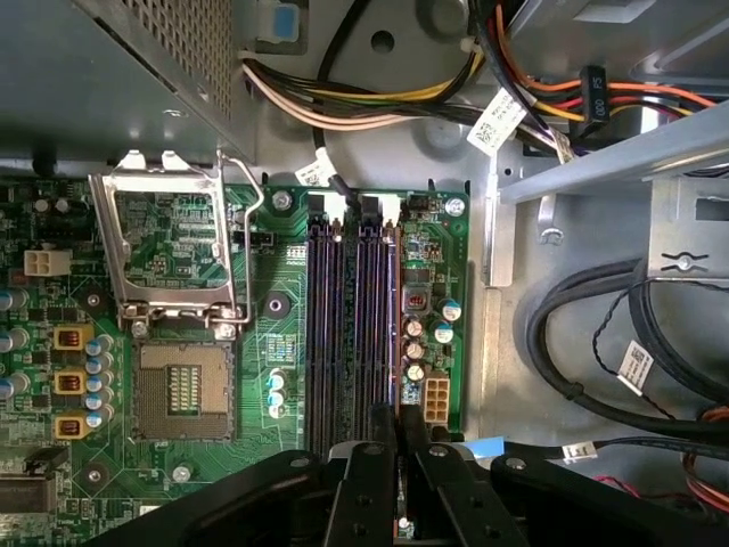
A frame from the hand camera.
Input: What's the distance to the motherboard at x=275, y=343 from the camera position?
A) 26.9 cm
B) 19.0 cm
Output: B)
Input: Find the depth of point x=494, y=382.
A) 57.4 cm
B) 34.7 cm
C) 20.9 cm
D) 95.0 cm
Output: C)
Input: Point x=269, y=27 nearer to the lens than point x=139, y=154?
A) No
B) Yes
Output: A)
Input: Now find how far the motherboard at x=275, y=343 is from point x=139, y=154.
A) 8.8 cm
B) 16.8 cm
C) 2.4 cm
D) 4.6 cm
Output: A)
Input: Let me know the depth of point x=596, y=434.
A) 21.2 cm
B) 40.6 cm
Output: A)
